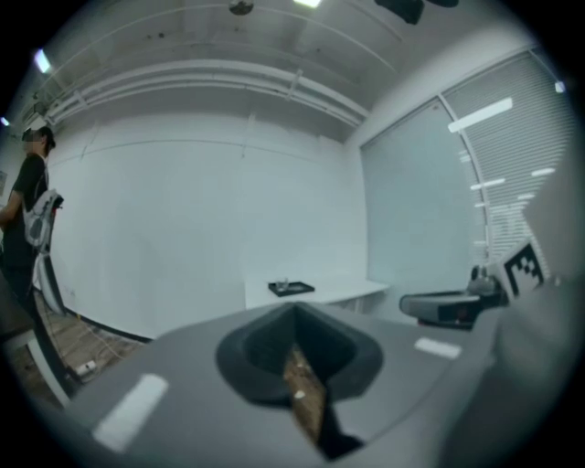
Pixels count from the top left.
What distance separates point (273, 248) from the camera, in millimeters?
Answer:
~1289 mm
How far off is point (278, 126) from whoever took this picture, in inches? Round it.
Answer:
~55 in
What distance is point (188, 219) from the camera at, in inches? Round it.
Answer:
~40 in
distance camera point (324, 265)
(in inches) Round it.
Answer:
~58 in
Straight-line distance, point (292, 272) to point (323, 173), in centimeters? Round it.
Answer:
~121 cm
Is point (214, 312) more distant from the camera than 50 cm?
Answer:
yes
